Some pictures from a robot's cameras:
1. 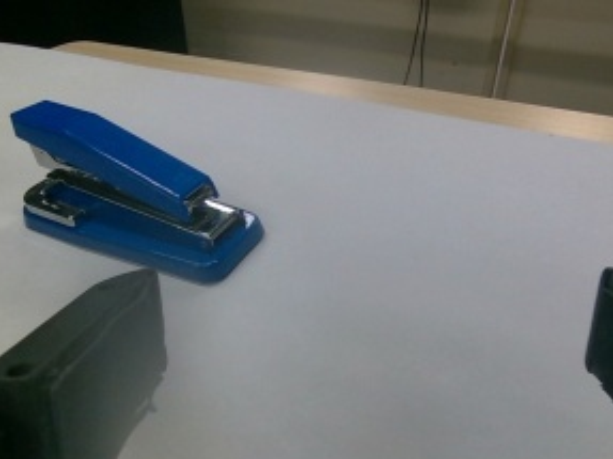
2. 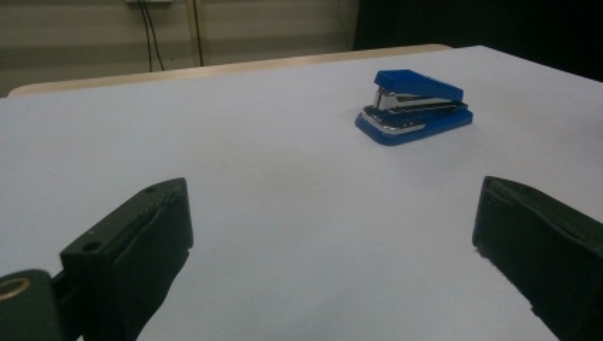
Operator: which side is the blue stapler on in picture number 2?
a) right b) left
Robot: a
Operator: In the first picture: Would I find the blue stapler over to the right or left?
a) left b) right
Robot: a
